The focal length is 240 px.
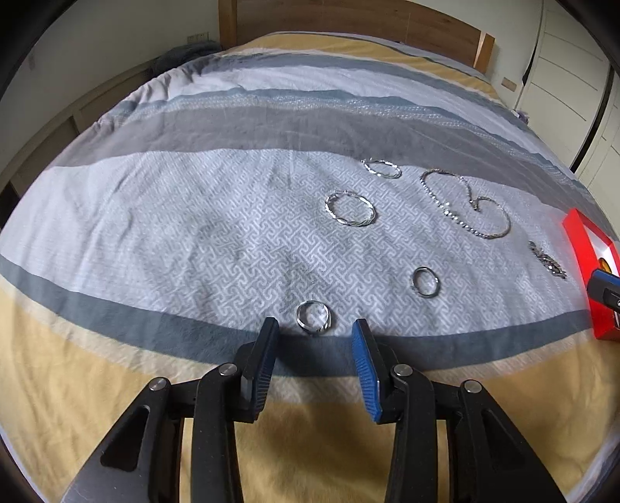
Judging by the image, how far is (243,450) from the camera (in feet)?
0.27

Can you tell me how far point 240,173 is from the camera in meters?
0.20

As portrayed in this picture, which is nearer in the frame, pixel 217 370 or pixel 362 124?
pixel 217 370

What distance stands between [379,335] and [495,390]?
0.311 ft

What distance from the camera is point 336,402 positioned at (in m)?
0.10

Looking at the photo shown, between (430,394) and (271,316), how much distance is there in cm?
8.9

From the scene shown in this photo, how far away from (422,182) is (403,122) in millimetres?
165

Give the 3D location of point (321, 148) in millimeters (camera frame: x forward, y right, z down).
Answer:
(231, 6, -121)

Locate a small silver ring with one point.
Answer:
(313, 317)

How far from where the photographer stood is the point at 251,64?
1.900 ft

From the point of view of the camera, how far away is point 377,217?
0.580 ft

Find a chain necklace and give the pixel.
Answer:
(465,204)

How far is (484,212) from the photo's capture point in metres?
0.19

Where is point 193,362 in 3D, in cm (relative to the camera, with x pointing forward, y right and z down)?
(10.3, -6.2, 5.0)

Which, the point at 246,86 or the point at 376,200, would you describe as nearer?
the point at 376,200

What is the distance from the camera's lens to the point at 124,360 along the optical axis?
9.4 cm

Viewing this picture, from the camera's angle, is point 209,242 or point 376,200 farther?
point 376,200

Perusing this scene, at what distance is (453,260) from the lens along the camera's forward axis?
158 mm

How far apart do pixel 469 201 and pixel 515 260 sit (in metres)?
0.08
